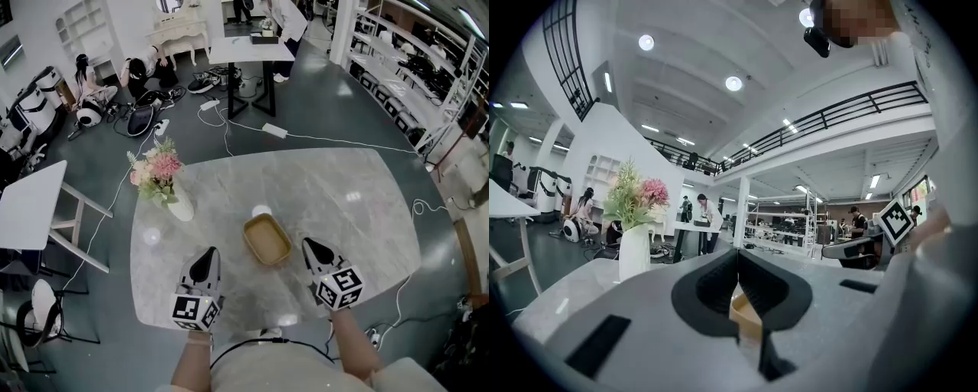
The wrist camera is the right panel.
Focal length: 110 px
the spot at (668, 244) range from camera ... 7 ft
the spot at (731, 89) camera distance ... 13 ft
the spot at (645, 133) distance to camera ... 20 ft
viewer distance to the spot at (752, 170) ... 11 ft
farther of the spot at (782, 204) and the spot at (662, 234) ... the spot at (782, 204)
